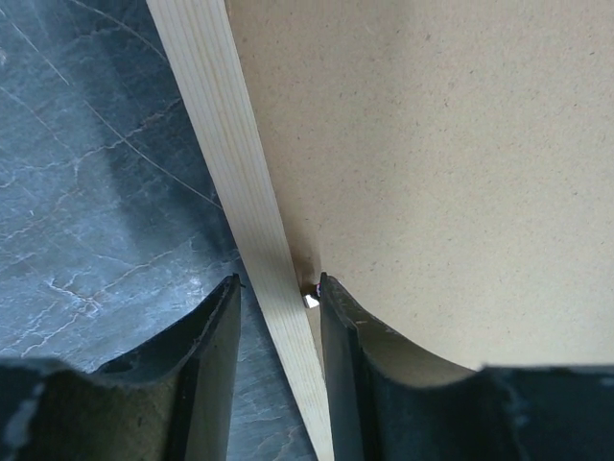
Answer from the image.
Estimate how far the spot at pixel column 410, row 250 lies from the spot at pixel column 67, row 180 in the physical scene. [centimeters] 12.3 cm.
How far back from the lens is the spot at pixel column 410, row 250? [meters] 0.167 m.
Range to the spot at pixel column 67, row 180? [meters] 0.117 m.
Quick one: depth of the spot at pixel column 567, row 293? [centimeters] 21.6 cm.
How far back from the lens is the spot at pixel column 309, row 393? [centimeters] 20.2 cm.
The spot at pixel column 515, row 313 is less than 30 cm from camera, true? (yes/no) Yes.
